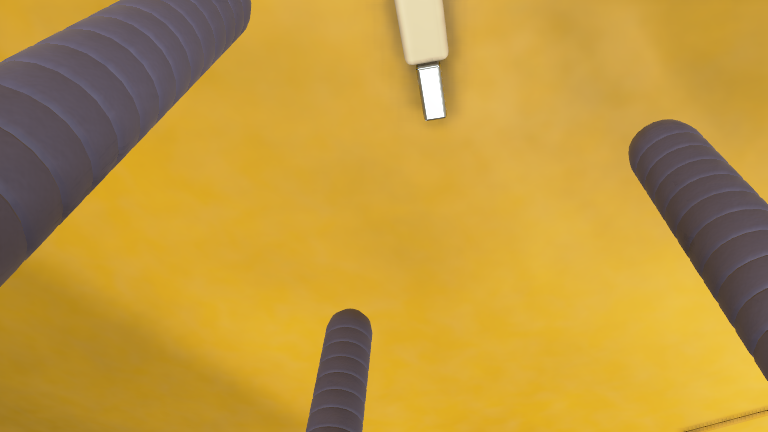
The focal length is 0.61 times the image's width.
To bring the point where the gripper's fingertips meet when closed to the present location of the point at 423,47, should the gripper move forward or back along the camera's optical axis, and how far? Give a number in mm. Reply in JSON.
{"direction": "forward", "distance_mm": 236}

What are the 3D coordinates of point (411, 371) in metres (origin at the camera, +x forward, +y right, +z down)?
(0.701, 0.041, 0.229)

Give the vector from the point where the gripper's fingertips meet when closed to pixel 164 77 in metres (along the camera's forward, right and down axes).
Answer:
(-0.070, -0.040, -0.008)

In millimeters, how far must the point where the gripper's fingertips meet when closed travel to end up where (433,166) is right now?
338

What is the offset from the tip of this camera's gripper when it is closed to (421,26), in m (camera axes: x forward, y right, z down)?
(0.226, 0.021, -0.133)

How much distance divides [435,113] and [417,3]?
9.1 centimetres

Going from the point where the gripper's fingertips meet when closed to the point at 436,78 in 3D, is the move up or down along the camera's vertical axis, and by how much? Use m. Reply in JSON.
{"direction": "up", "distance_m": 0.100}

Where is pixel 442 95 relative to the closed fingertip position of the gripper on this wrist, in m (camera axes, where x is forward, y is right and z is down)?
(0.259, 0.042, -0.089)

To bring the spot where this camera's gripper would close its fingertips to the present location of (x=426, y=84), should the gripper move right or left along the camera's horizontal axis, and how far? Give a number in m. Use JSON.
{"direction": "right", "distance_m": 0.028}

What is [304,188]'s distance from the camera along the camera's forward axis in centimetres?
50.0

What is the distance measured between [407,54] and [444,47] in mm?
30

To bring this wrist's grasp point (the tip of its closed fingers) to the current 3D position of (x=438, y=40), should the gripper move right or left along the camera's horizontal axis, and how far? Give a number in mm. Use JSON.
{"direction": "right", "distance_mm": 35}

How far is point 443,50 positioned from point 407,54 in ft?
0.09

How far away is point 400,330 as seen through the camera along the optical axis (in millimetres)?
642

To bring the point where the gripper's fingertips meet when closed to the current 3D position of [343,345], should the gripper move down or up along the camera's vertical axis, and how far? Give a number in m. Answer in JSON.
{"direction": "down", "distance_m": 0.055}

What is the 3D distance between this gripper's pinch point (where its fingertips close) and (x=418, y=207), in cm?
36.8

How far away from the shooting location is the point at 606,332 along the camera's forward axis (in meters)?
0.62

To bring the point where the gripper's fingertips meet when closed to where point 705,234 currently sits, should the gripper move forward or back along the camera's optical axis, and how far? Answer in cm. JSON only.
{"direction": "back", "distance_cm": 4.9}

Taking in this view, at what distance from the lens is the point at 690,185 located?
0.326 feet

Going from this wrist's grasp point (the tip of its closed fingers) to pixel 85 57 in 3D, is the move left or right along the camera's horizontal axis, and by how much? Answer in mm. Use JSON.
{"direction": "left", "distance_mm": 45}
